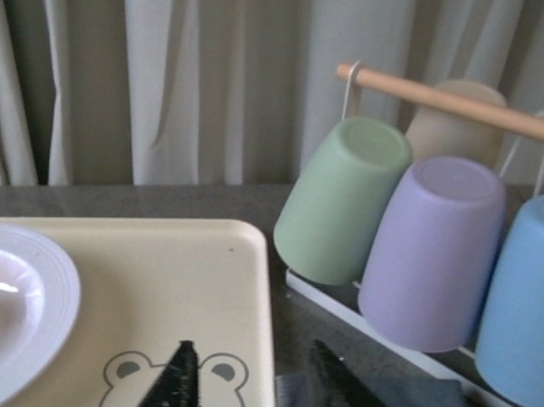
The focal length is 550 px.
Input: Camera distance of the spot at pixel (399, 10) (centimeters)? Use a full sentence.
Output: Relative to the camera, the spot at pixel (399, 10) sits at a depth of 48.3 centimeters.
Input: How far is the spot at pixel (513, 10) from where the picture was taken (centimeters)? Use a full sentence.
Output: The estimated depth of the spot at pixel (513, 10) from the camera is 49.8 centimeters.
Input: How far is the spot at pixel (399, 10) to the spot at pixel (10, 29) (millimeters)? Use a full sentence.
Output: The straight-line distance between the spot at pixel (399, 10) and the spot at pixel (10, 29) is 353 millimeters.
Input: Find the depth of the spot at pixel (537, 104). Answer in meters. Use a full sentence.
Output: The distance between the lens and the spot at pixel (537, 104) is 0.569 meters.
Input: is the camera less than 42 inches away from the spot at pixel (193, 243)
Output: yes
